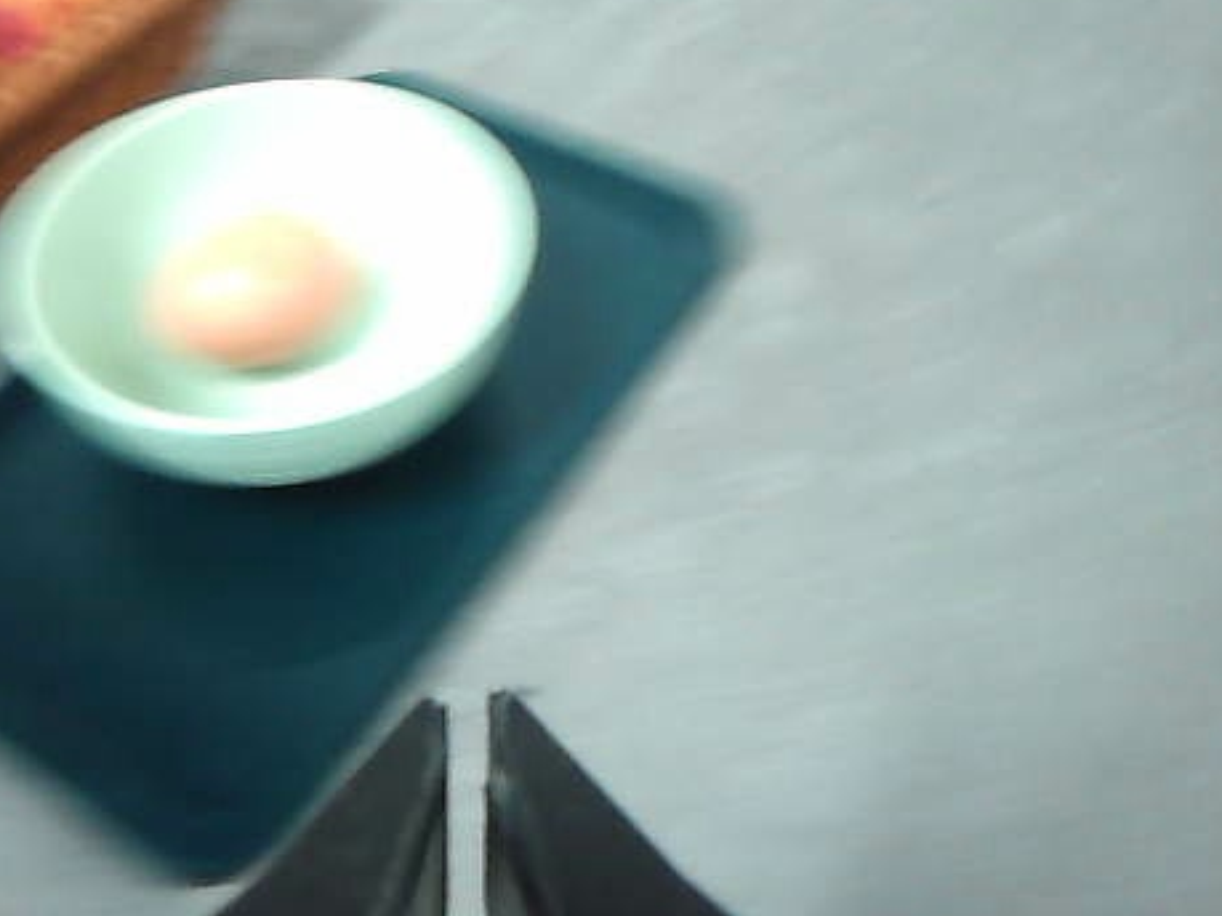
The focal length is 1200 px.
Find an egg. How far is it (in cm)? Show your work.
Location: (248, 296)
Endpoints: (147, 290), (358, 290)
Apparent size = 358 − 147 = 211 px
True size ≈ 6.2 cm
Depth = focal length × true size / apparent size = 1200 × 6.2 / 211 = 35.3 cm
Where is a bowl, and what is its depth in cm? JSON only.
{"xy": [384, 169], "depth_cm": 35.9}
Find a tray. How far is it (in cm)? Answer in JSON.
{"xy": [179, 643], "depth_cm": 31.0}
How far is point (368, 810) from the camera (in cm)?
9.8
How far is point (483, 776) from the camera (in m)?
0.293
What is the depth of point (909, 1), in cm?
48.2
